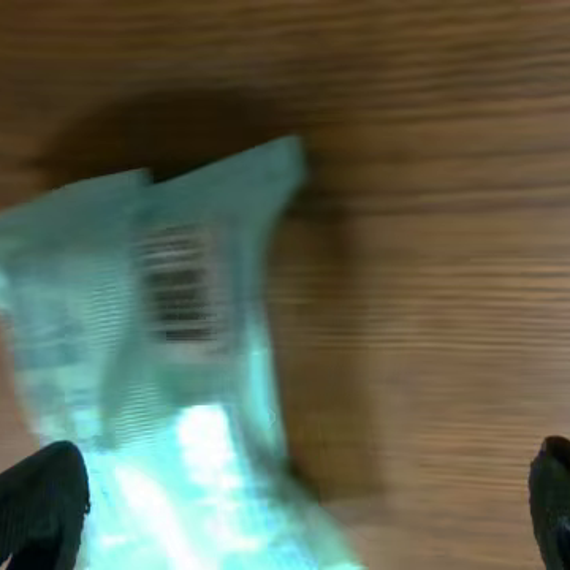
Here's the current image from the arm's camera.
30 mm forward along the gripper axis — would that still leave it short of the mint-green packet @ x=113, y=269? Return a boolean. false
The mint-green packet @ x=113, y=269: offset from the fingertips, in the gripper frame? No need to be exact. The gripper should go 4 cm left, 3 cm up and 1 cm forward.
